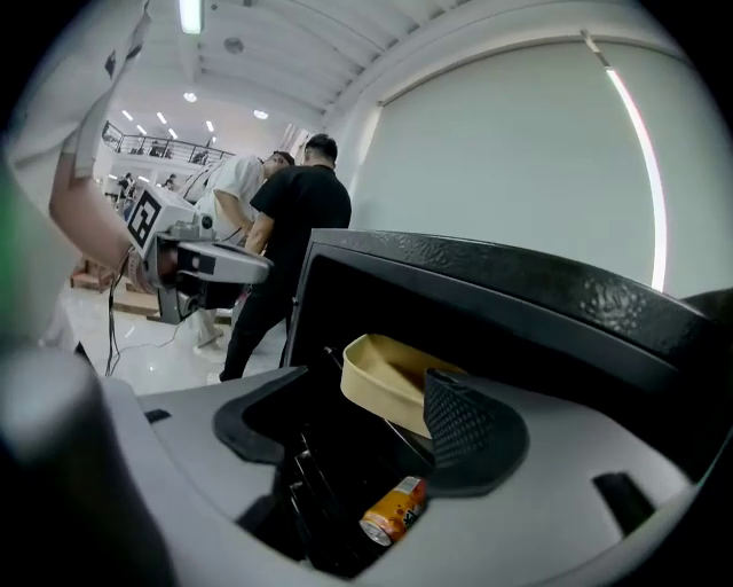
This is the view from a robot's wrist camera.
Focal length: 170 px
Where in the image can you see any container? Format: JSON
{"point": [384, 372]}

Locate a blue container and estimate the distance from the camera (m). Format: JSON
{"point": null, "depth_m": null}

